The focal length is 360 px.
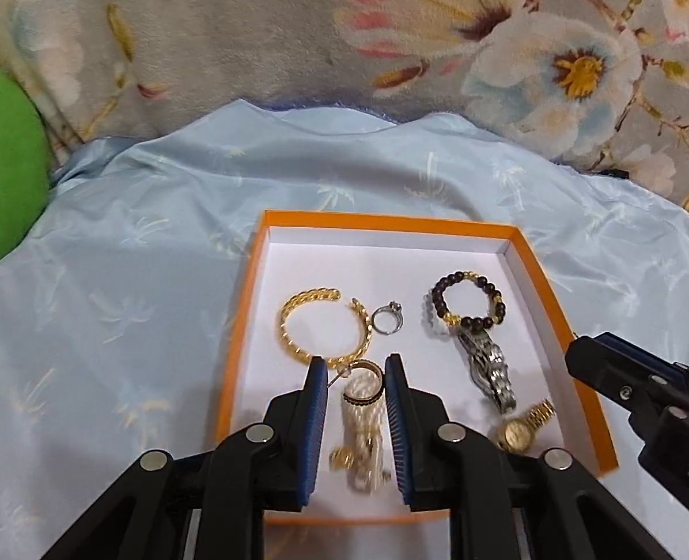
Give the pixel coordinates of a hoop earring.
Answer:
(364,382)

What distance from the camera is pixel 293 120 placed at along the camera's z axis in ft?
1.004

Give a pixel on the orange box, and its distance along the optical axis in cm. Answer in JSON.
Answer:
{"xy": [239, 338], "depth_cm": 18.6}

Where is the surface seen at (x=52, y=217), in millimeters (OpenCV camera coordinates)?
(-284, -59, 252)

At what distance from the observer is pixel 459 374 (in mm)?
206

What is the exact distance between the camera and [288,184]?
0.301 metres

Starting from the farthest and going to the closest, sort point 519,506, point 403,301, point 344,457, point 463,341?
point 403,301 > point 463,341 > point 344,457 > point 519,506

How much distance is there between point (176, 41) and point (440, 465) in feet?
1.235

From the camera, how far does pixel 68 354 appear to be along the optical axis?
7.01 inches

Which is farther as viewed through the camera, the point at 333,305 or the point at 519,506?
the point at 333,305

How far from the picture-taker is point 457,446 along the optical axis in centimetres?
7.0

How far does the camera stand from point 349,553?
12.9 cm

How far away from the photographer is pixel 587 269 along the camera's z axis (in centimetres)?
27.1

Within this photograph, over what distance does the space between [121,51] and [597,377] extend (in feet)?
1.473

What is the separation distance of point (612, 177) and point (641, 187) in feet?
0.211

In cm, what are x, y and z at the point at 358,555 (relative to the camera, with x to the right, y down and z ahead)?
(0.6, 12.8, 12.9)

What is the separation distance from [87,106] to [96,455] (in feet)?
1.208

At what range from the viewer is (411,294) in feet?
0.809

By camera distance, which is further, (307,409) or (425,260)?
(425,260)
